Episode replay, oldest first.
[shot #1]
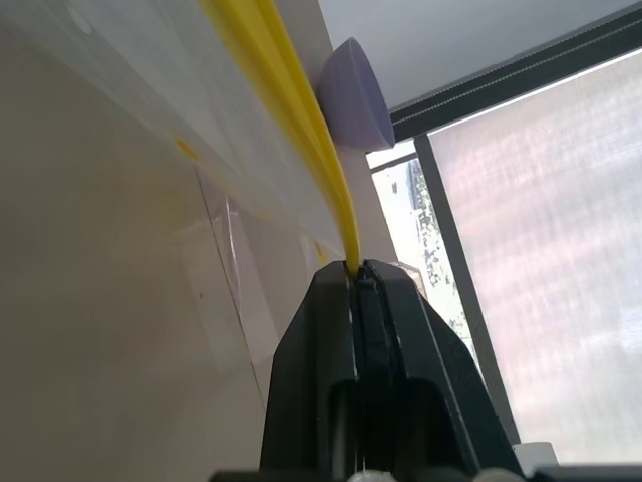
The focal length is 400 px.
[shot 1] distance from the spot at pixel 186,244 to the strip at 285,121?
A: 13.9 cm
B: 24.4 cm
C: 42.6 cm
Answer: A
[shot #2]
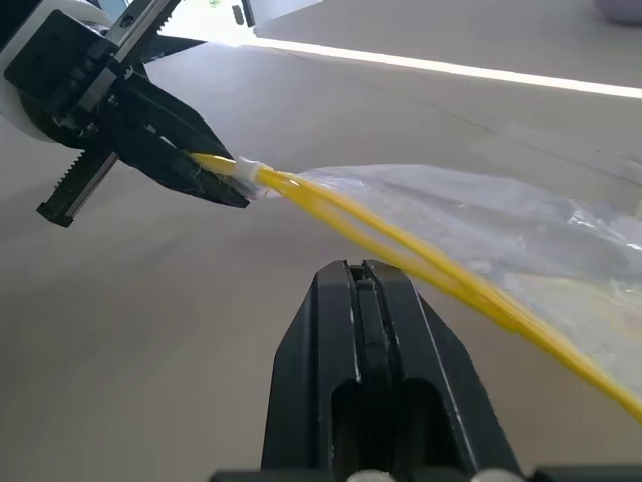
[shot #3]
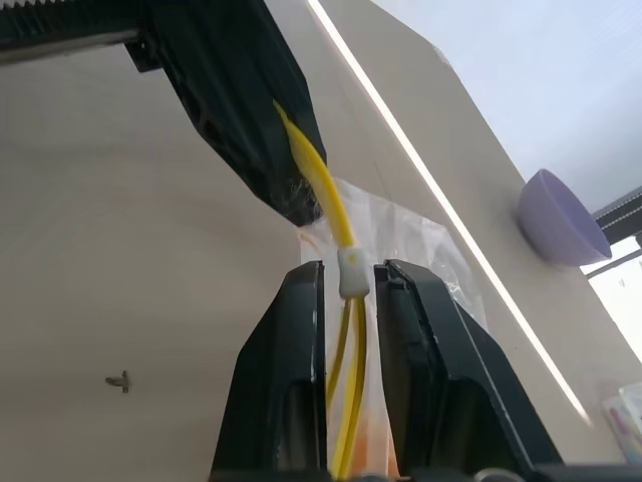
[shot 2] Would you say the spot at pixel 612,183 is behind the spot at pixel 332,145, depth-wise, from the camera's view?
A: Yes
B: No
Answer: B
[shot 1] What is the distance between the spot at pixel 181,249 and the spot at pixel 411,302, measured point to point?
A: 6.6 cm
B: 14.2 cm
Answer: B
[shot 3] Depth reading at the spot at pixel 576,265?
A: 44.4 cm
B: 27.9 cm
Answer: A
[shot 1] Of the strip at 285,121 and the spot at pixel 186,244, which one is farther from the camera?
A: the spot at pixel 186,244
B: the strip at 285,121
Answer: A
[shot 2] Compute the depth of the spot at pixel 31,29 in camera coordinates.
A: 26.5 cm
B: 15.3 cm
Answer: B
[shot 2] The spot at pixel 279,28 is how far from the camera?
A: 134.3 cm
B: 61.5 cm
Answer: B
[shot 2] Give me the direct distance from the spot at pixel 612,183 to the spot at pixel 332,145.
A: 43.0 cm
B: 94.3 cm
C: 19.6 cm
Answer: C
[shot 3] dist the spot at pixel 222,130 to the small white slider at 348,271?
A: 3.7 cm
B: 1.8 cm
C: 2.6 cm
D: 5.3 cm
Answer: D
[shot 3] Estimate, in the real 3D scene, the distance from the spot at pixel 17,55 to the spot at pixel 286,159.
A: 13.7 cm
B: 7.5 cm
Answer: B
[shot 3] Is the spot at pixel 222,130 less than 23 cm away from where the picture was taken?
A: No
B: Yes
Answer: B
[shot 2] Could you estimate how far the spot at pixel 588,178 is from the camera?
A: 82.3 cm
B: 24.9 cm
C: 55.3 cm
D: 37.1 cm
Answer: B
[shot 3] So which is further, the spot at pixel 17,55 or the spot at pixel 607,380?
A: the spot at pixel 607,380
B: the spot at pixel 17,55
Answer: A
